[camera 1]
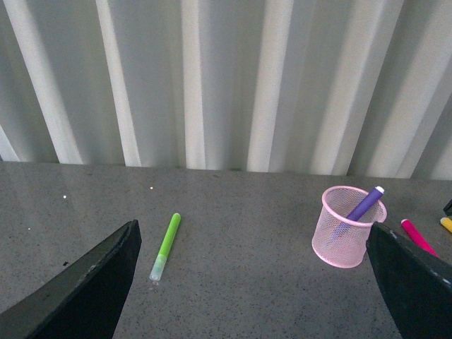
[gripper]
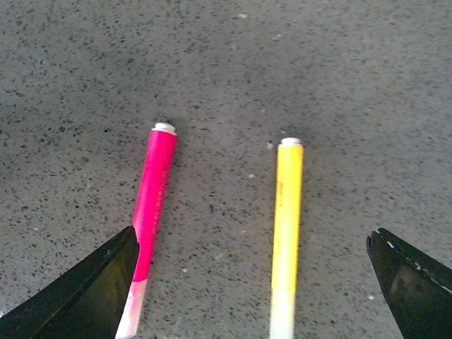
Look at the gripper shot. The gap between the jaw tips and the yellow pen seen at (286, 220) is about 82 millimeters.
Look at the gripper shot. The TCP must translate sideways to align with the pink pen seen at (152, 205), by 53 millimeters to the left.
